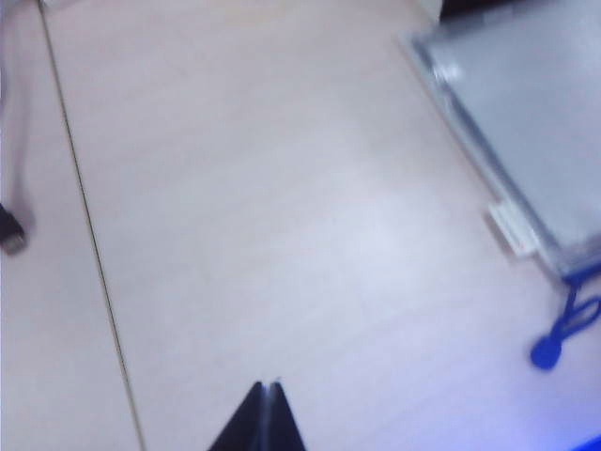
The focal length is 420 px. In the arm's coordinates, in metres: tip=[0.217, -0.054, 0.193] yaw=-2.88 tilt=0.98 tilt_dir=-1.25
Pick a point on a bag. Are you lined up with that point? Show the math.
Bag: at (526, 122)
Where the gripper would land, going straight down: (311, 426)
Gap right in the picture ≈ 0.161 m
Gap up in the picture ≈ 0.216 m
Picture right, in the arm's axes = (cos(yaw), sin(yaw)) = (cos(-2.88), sin(-2.88)) = (-0.966, -0.259)
Picture up, in the arm's axes = (-sin(yaw), cos(yaw)) = (0.259, -0.966)
Move = gap right × picture right + gap up × picture up = 0.161 × (-0.966, -0.259) + 0.216 × (0.259, -0.966) = (-0.100, -0.250) m
Goal = tip + move = (0.217, -0.054) + (-0.100, -0.250) = (0.117, -0.304) m
Distance to move = √((-0.100)² + (-0.250)²) = 0.269 m
Lined up (within 0.02 m)? 0.269 ≥ 0.02, so no
